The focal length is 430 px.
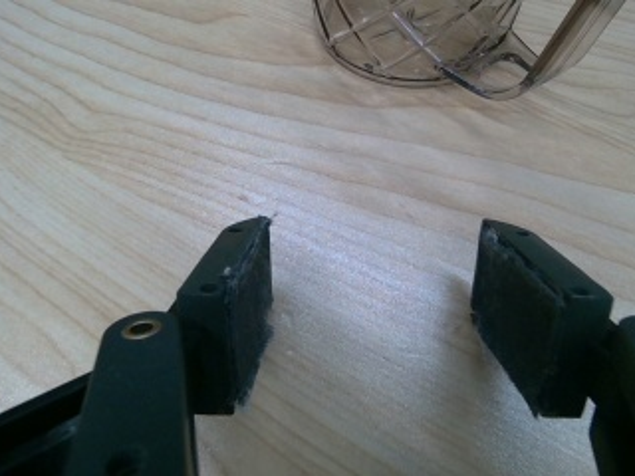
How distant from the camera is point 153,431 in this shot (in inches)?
1.89

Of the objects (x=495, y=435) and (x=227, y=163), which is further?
(x=227, y=163)

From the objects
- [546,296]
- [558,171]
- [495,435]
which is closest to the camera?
[546,296]

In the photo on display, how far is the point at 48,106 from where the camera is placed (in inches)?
5.77

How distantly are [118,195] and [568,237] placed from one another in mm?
128

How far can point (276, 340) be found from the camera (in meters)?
0.104

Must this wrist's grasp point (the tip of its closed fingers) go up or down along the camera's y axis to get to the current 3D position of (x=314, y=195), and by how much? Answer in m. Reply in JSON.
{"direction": "up", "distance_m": 0.019}

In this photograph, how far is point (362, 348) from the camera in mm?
102

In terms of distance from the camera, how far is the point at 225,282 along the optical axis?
0.070 meters

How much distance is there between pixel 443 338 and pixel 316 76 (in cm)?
9.8

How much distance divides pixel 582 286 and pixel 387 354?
48mm

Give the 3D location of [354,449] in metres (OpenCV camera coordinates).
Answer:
(0.008, 0.045, 0.092)

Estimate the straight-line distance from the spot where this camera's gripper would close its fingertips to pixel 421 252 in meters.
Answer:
0.014

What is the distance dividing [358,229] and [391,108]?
4.8cm

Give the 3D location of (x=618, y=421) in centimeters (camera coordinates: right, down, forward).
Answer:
(4.4, 2.7, 6.0)

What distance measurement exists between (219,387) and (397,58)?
112 mm

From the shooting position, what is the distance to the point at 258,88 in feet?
0.483

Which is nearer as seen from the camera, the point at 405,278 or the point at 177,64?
the point at 405,278

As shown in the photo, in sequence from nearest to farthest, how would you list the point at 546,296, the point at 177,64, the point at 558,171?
the point at 546,296, the point at 558,171, the point at 177,64

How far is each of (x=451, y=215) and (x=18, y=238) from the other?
120 millimetres

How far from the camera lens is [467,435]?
92 mm

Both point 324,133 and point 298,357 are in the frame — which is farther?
point 324,133

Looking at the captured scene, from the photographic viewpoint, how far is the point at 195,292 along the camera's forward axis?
0.068m

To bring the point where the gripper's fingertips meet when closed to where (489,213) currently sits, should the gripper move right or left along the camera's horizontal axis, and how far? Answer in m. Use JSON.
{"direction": "right", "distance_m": 0.034}

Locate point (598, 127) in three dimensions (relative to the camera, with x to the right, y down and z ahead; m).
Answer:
(0.091, -0.036, 0.134)

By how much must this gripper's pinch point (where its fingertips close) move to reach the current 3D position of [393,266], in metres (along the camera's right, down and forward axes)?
(0.006, 0.001, 0.001)

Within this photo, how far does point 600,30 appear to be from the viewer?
107mm
